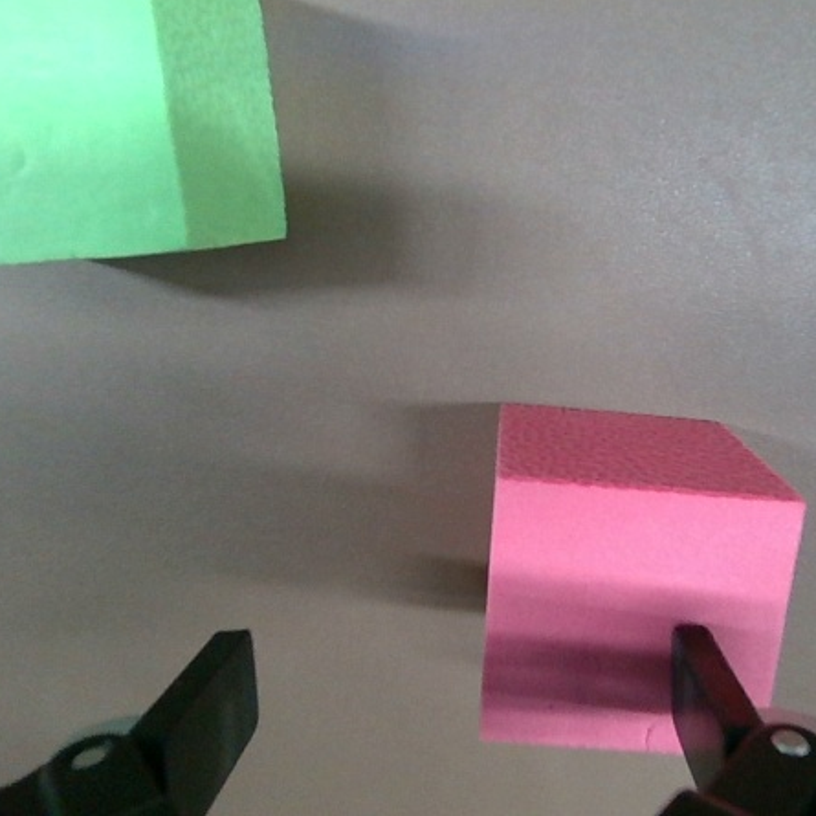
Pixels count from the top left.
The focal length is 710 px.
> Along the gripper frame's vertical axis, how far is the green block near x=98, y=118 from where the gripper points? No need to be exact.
up by 107mm
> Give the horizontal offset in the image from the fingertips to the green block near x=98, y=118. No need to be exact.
left by 57mm
